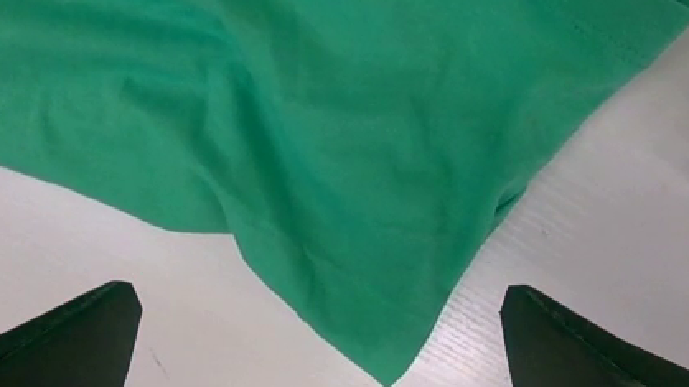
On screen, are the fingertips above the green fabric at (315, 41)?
No.
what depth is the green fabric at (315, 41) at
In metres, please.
Around 0.220 metres.
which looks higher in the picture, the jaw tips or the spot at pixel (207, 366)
The jaw tips are higher in the picture.
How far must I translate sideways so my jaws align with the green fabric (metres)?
Should be 0.004 metres left.
